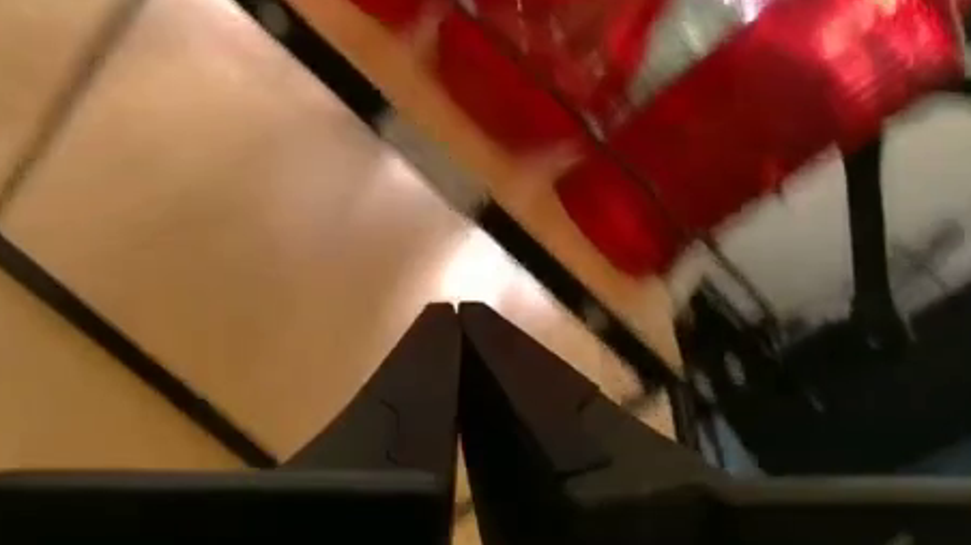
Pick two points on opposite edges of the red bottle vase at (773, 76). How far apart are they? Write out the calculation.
Actual span ≈ 4.6 cm
Edge pixels: (736, 33), (830, 144)
Apparent span = √((830 - 736)² + (144 - 33)²) = 145 px
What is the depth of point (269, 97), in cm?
46.7
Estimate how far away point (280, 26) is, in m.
0.19
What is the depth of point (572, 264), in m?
0.21
